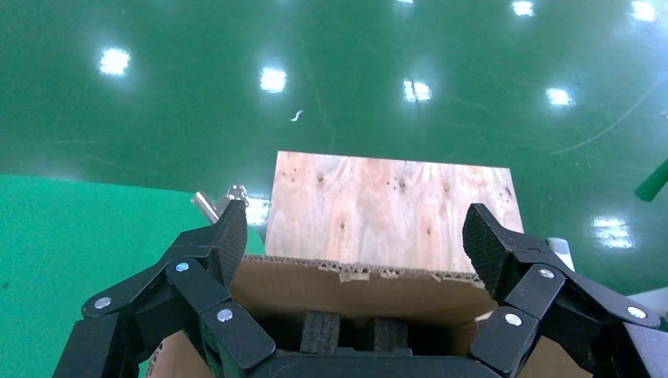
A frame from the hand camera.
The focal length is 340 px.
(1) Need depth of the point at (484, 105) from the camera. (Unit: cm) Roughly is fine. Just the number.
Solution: 65
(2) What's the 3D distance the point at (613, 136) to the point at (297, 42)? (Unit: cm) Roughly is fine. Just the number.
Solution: 63
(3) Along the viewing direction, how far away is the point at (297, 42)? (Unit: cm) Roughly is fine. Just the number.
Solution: 69
